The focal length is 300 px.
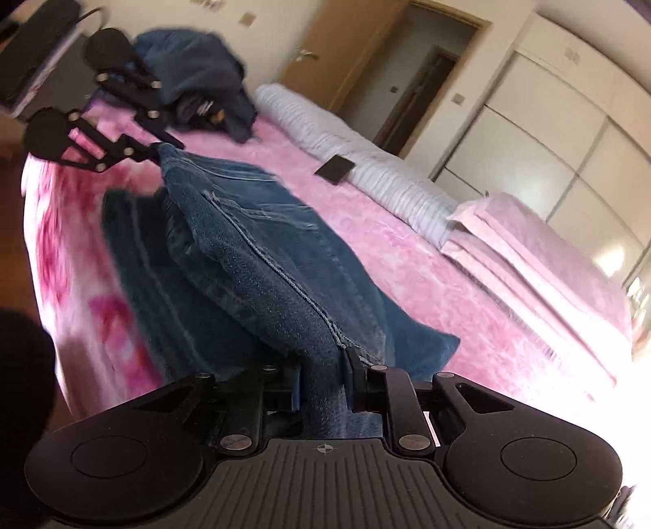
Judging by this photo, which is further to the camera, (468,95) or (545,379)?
(468,95)

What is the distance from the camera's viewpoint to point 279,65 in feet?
5.392

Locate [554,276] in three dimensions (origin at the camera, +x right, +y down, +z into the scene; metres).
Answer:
(0.606, -0.004, 0.571)

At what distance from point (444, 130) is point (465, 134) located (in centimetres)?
14.7

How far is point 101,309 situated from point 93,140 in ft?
0.440

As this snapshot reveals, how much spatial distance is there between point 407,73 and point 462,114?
974 mm

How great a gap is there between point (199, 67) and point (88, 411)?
649 mm

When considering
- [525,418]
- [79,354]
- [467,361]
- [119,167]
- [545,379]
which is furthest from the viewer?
[545,379]

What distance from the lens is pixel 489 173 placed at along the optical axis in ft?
5.232

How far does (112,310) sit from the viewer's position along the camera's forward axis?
16.8 centimetres

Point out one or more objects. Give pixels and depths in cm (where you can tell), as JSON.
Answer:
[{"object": "jeans", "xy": [252, 252]}, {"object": "white striped pillow", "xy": [366, 155], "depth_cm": 90.5}, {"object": "bedspread", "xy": [407, 252], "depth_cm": 62.9}, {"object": "folded pink blanket", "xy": [529, 252], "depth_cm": 61.4}]

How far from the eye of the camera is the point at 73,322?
14.5cm

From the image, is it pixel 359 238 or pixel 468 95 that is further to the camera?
pixel 468 95

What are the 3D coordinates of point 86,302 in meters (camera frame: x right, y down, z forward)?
(-0.158, 0.017, 0.159)

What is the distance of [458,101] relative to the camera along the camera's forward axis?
5.111ft

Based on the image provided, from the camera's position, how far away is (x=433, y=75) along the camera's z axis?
2025 millimetres

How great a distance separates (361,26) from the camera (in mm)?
1596

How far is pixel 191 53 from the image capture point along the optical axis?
463mm
